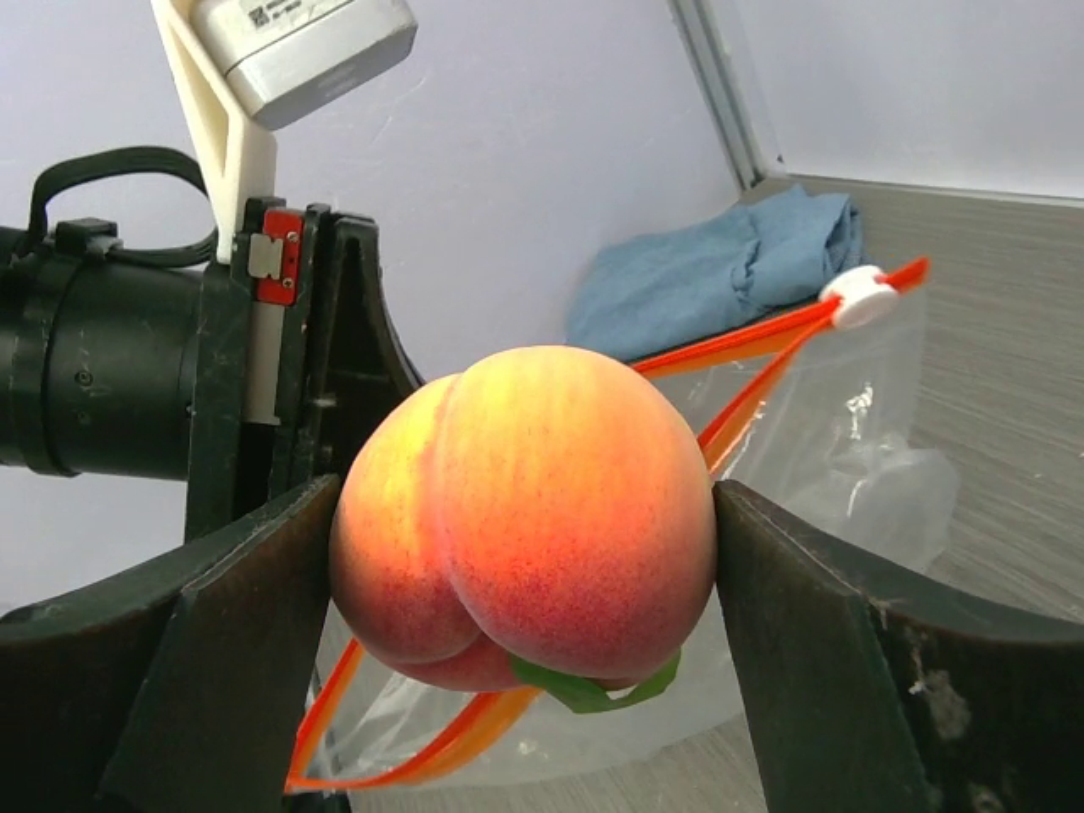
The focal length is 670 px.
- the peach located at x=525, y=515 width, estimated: 7.1 cm
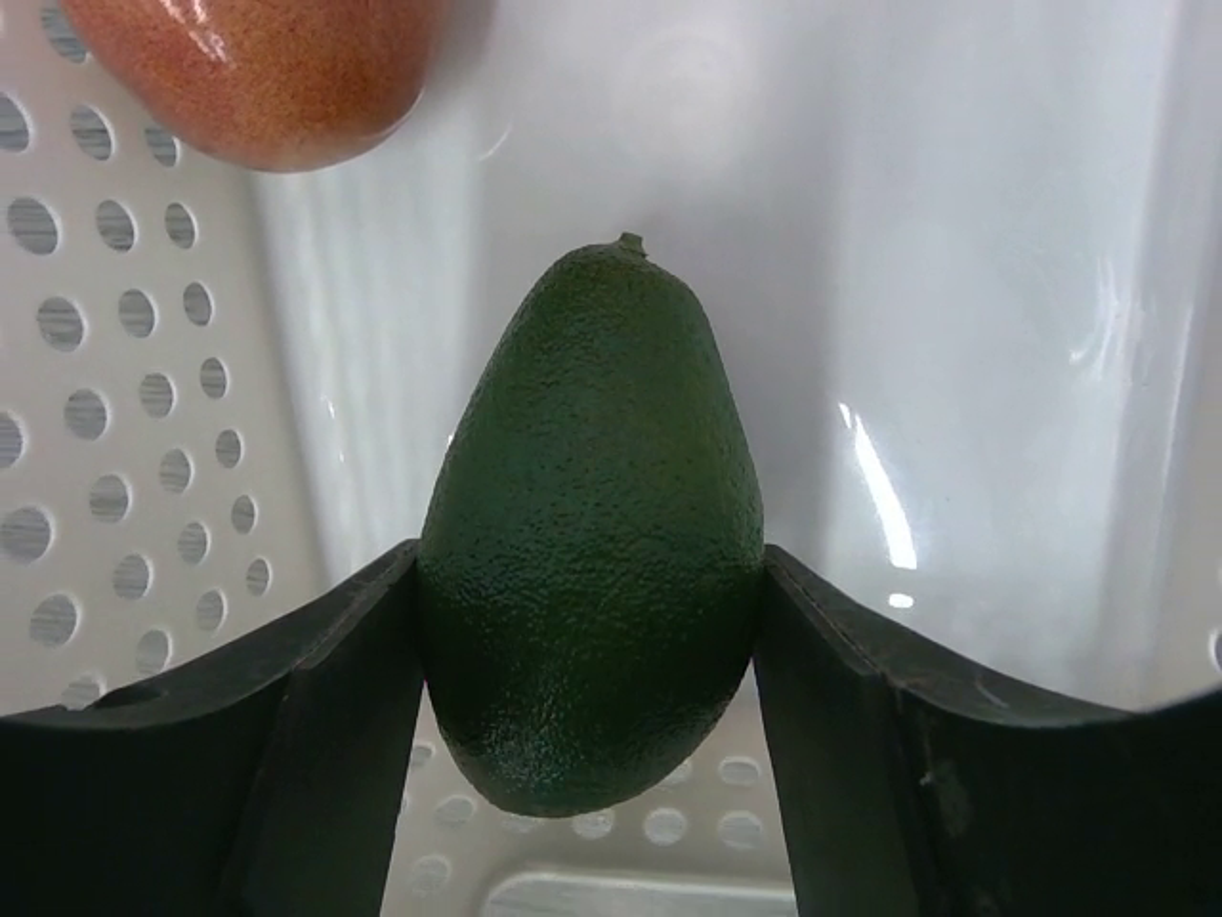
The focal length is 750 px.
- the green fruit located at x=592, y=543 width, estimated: 5.6 cm
